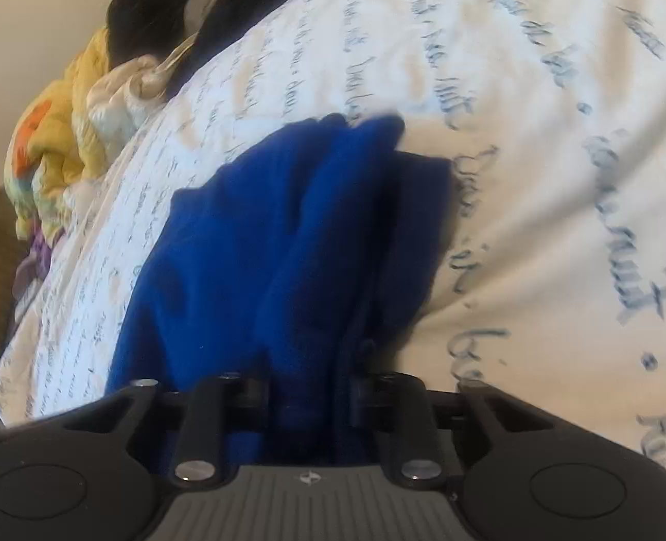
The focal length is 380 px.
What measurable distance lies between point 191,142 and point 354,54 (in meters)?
0.23

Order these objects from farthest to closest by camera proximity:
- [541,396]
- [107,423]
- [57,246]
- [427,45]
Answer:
1. [57,246]
2. [427,45]
3. [541,396]
4. [107,423]

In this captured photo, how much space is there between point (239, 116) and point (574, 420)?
36.4 cm

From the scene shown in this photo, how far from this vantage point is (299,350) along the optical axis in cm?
13.2

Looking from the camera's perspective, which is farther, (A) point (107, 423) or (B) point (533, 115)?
(B) point (533, 115)

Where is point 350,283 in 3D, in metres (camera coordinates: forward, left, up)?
(0.139, -0.006, -0.005)

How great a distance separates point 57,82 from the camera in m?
0.74

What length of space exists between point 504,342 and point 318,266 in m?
0.07

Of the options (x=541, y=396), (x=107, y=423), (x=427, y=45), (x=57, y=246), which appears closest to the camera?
(x=107, y=423)

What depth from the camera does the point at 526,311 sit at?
0.411 ft

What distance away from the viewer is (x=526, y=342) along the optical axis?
121mm

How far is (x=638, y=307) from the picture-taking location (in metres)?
0.10

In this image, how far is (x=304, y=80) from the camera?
29.9 centimetres

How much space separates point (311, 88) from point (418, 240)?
200mm

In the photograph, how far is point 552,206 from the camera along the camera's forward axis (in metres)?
0.13

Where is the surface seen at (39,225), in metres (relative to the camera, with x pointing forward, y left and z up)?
(0.812, 0.791, 0.123)

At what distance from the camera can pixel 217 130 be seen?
36.6 centimetres

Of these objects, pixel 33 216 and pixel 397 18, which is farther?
pixel 33 216

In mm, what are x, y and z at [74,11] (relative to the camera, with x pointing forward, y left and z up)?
(1265, 1277, 1317)

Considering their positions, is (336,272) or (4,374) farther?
(4,374)

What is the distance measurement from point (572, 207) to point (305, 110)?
0.21 metres

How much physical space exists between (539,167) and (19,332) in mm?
811

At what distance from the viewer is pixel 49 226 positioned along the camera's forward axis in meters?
0.78
